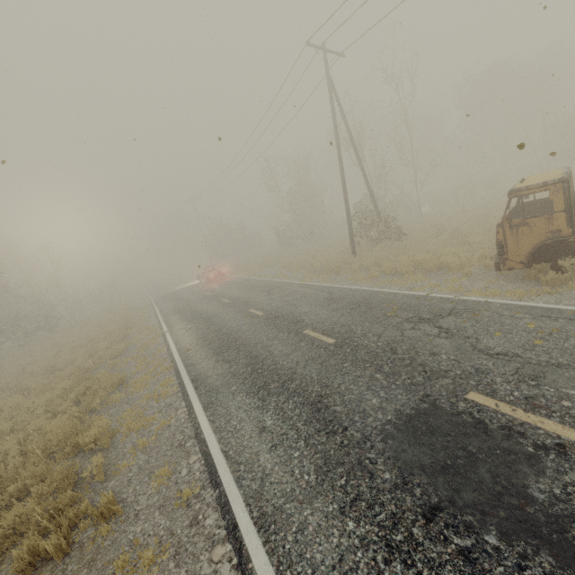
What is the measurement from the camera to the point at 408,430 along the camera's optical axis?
419 centimetres

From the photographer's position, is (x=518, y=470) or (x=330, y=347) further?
(x=330, y=347)

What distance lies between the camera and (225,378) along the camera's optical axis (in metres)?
7.71

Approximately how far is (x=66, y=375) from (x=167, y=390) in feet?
25.2

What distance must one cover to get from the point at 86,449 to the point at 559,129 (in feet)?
113

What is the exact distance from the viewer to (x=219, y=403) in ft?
21.9

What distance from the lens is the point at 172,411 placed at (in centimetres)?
738

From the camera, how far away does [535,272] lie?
309 inches

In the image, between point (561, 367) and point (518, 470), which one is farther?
point (561, 367)

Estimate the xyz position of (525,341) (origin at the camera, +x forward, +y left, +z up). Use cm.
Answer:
(527, -435, -100)

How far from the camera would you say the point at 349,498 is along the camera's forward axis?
3572 millimetres

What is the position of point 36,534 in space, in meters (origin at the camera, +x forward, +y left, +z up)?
(4.56, 3.99, -3.91)

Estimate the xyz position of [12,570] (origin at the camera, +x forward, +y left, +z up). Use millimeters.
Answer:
(4105, 3932, -4048)

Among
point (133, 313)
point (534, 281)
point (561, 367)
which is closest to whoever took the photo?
point (561, 367)

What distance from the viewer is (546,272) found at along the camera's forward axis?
8.17 m

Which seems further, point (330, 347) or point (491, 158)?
point (491, 158)

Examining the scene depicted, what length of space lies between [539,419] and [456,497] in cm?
160

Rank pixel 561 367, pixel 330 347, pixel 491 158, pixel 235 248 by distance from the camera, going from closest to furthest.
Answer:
pixel 561 367, pixel 330 347, pixel 491 158, pixel 235 248

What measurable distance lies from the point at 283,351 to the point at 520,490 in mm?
5616

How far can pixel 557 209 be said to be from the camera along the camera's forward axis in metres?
7.10

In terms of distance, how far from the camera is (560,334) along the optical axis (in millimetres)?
5188

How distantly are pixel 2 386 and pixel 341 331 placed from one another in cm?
1677

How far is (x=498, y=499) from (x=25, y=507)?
775cm
